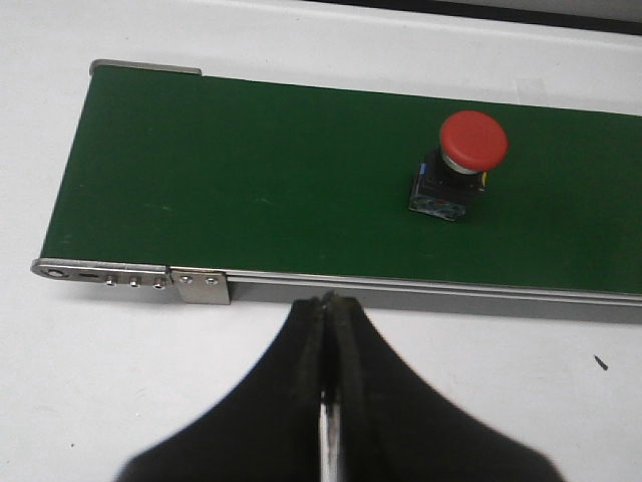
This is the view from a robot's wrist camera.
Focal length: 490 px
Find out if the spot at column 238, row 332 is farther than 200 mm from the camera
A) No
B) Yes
B
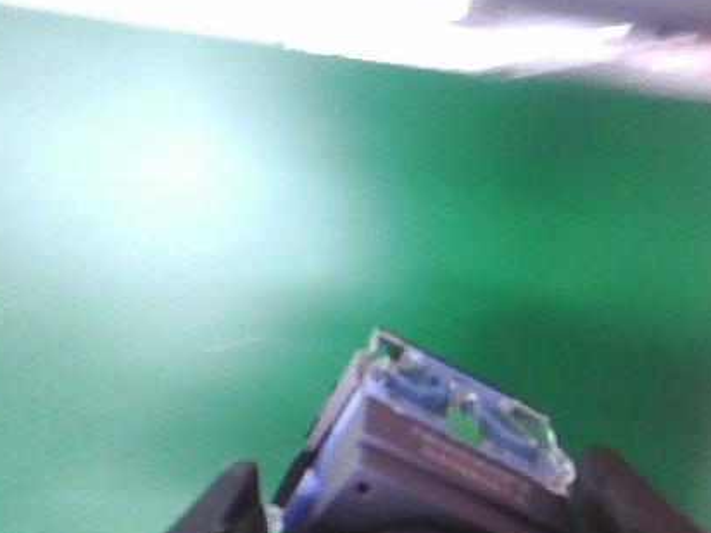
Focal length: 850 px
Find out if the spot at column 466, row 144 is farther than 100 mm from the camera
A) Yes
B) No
A
